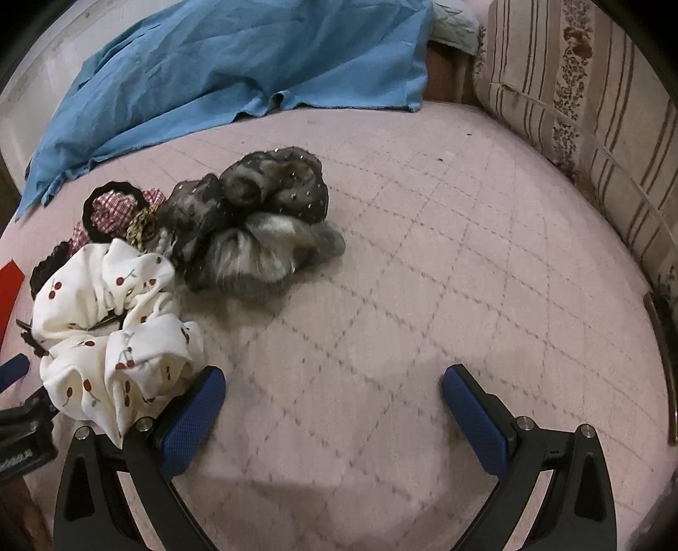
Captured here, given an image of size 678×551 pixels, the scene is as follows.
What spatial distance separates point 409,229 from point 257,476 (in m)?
0.16

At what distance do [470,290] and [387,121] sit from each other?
0.27 meters

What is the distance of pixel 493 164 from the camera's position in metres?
0.22

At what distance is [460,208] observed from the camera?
0.568 ft

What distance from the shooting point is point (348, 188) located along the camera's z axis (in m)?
0.19

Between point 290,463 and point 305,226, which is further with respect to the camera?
point 305,226

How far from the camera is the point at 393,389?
10.5 centimetres

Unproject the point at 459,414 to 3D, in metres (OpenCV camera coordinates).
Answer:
(0.049, 0.048, 0.086)

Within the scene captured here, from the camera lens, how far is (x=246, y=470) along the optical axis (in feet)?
0.28

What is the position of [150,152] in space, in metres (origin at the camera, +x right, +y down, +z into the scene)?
(-0.285, -0.215, 0.282)

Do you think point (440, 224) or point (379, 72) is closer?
point (440, 224)

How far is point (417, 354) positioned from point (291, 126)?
0.30m

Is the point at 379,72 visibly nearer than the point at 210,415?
No

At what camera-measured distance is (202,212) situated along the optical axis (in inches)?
4.49

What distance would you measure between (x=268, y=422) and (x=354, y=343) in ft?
0.17

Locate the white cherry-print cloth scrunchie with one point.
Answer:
(115,331)

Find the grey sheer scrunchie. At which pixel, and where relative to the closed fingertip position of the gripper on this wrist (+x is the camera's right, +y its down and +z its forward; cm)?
(263,225), offset (-3.6, -6.9, -0.9)

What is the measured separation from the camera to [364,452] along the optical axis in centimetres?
9.0

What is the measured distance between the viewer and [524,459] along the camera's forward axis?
0.05 m

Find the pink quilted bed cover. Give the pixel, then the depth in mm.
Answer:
[424, 254], 148 mm
